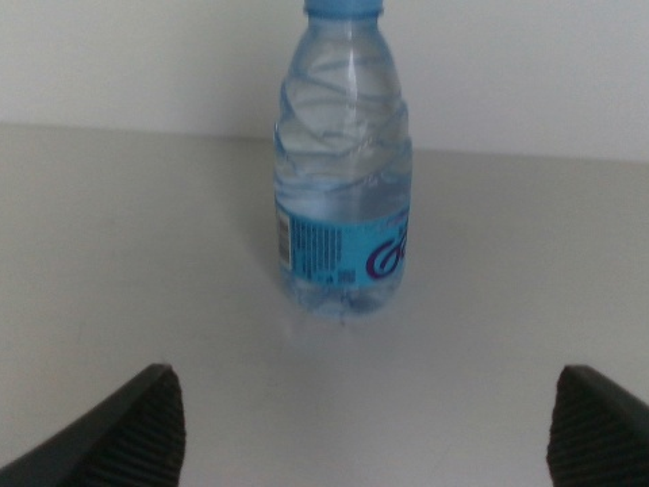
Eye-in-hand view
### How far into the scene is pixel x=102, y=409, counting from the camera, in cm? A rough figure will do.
10 centimetres

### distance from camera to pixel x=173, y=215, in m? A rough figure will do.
0.42 metres

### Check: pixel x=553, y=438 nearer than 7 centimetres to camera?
no

